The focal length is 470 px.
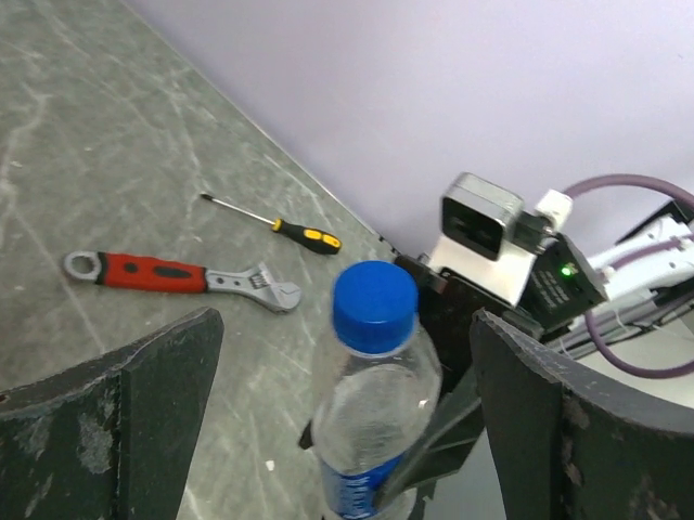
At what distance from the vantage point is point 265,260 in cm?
60.1

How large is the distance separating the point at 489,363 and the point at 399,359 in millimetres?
53

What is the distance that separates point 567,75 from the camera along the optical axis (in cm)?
61.6

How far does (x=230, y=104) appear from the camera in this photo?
0.737 metres

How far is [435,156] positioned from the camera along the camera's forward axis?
0.736 metres

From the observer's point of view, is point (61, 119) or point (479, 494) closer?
point (61, 119)

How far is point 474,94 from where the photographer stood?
2.190 ft

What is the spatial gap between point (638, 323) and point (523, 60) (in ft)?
1.493

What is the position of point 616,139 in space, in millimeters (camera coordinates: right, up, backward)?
(377, 169, -637)

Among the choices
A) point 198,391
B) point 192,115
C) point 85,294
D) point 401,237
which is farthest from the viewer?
point 401,237

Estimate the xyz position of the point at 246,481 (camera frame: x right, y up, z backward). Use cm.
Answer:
(-9.2, -20.4, -43.2)

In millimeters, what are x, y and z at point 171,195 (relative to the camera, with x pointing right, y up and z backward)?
(-208, 77, -565)

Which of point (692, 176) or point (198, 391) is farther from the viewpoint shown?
point (692, 176)

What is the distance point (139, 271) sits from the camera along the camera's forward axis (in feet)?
1.530

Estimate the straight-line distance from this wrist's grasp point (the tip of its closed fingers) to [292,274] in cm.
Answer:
47.3

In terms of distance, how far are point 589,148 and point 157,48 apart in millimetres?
650

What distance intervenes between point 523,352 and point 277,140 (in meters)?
0.758

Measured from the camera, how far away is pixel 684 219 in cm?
45.2

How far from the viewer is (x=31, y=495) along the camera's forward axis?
6.7 cm

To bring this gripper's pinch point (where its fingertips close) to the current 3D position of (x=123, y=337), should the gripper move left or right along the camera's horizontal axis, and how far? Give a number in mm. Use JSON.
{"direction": "left", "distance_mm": 205}

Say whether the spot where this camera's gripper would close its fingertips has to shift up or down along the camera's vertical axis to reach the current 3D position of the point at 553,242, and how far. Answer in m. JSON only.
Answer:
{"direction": "up", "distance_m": 0.031}

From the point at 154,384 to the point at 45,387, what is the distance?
2.2 centimetres

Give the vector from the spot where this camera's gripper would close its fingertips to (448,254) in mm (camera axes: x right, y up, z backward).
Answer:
(64, 22, -138)

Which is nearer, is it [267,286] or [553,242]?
[553,242]

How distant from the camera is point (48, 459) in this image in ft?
0.229

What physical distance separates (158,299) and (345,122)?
0.423 metres

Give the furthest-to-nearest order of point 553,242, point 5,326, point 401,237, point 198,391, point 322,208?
point 401,237 > point 322,208 > point 5,326 > point 553,242 > point 198,391
